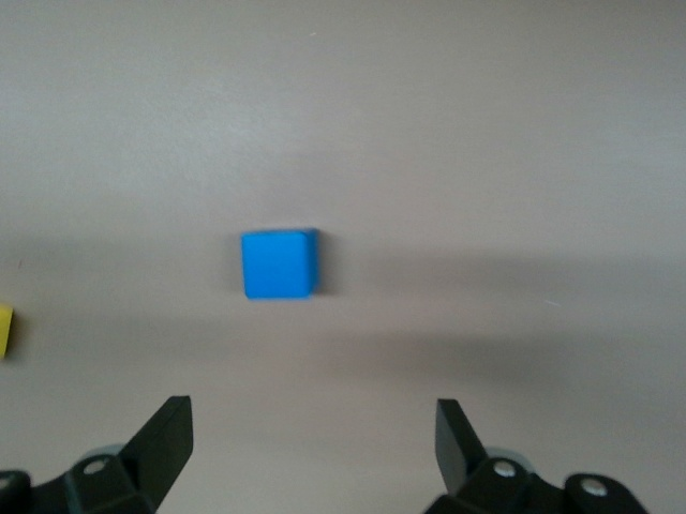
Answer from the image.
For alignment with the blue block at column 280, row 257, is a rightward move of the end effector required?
no

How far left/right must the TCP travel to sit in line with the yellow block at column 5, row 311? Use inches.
Probably 12 in to the left.

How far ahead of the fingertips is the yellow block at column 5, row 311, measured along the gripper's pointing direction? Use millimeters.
Looks like 225 mm.

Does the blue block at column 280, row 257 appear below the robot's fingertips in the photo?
No.

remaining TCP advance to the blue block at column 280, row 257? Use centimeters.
The blue block at column 280, row 257: 15 cm.

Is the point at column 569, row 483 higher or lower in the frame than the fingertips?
In the frame, the point at column 569, row 483 appears lower than the fingertips.

